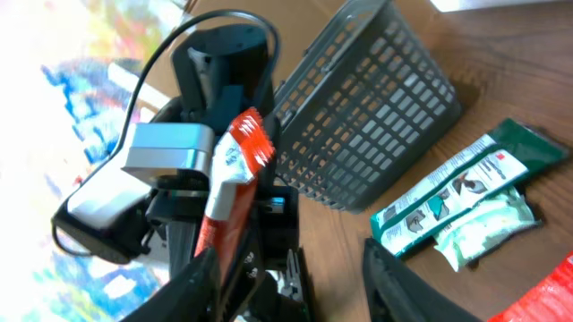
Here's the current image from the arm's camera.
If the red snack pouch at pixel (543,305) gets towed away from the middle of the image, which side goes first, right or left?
right
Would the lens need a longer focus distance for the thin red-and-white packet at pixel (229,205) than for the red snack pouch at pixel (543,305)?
no
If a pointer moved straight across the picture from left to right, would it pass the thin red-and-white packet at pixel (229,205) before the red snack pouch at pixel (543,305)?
yes
